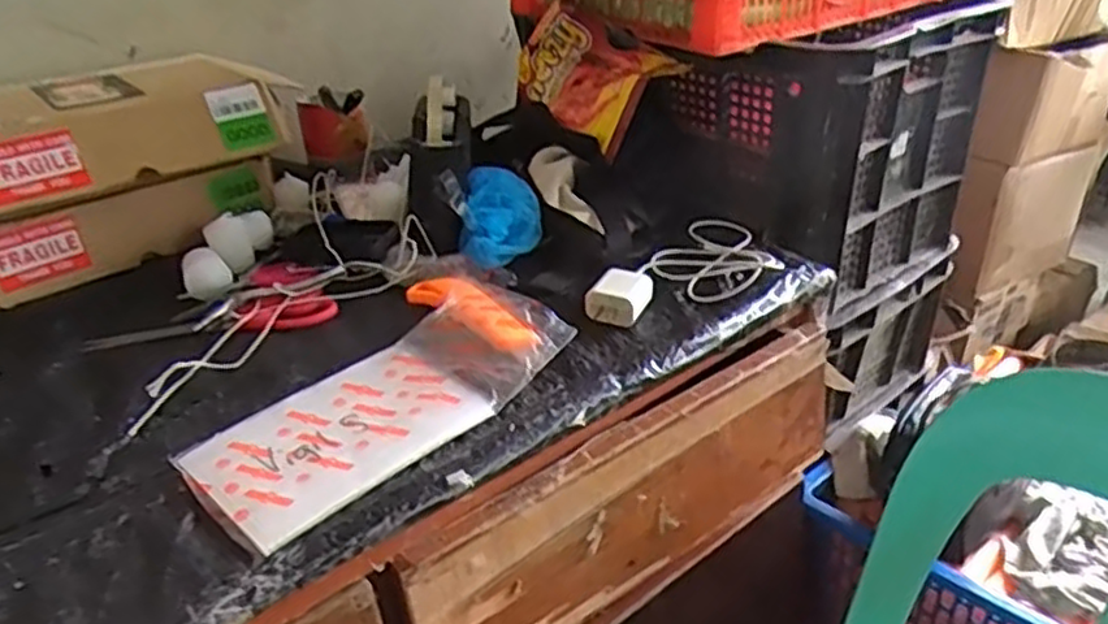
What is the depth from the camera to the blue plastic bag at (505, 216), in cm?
76.3
